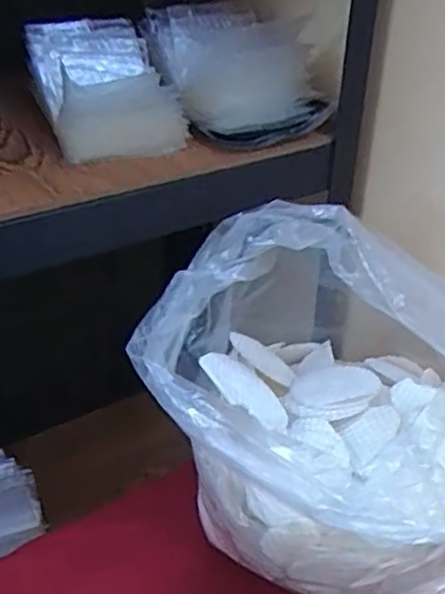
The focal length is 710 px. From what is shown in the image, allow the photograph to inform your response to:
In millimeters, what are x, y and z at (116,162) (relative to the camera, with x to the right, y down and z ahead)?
(-86, -110, 614)

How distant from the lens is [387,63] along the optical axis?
2.340 feet

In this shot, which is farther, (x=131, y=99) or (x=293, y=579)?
(x=131, y=99)

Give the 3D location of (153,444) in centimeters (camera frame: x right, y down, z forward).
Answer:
(-9.7, 21.1, 100.6)

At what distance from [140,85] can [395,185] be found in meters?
0.282

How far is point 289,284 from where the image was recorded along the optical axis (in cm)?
60.5

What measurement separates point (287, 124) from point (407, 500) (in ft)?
1.215

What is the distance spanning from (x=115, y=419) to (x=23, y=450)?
0.433 ft

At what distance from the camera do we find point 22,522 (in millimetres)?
858

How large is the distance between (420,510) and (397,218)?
36.6cm

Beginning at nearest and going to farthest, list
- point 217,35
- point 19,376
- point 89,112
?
point 89,112, point 217,35, point 19,376

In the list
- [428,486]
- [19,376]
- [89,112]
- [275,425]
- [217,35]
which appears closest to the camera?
[428,486]

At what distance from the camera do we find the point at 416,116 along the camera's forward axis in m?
0.711

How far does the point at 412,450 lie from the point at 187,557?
0.899 ft

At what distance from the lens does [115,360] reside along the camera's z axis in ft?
3.285

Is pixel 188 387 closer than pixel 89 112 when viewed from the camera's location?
Yes

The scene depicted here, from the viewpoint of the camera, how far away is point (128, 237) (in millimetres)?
586

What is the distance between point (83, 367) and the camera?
3.293 feet

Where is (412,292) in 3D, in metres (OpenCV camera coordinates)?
(0.123, -0.003, 0.446)

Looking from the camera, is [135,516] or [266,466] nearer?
[266,466]

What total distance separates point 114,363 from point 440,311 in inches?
25.05

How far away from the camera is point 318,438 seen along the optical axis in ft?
1.656

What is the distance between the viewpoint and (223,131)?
0.653 meters
